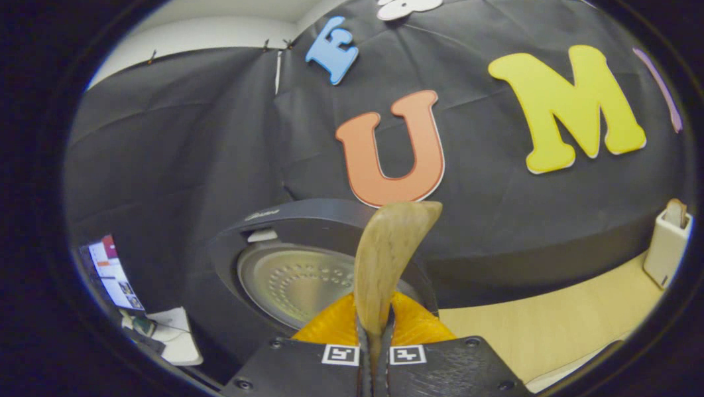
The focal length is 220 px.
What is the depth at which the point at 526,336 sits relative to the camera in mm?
238

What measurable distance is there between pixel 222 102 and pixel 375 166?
691mm

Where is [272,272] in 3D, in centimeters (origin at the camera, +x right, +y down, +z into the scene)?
(-7.6, 7.7, 18.6)

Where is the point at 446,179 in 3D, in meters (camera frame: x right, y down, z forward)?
(0.220, -0.053, 0.476)

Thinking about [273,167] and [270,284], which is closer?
[270,284]

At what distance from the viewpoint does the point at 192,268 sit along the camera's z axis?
0.605m

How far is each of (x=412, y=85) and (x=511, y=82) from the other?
0.262 meters

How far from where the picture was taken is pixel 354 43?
0.597 meters

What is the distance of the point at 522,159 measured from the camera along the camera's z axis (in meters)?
0.354

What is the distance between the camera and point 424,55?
17.92 inches

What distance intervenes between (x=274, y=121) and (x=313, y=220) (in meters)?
0.841

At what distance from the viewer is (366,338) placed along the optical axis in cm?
8.0

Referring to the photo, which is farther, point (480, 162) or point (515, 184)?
point (480, 162)

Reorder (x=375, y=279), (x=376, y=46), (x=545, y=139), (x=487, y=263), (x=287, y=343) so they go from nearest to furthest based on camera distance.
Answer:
1. (x=287, y=343)
2. (x=375, y=279)
3. (x=545, y=139)
4. (x=487, y=263)
5. (x=376, y=46)

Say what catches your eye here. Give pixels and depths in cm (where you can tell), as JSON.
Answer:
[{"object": "table", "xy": [547, 328]}, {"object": "wooden spoon", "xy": [385, 262], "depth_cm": 8.8}, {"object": "white chopstick holder", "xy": [667, 244]}, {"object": "open lid", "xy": [289, 275]}]

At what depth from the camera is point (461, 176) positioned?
45.3 cm

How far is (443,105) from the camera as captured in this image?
1.496 feet

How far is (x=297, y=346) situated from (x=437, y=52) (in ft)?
2.205
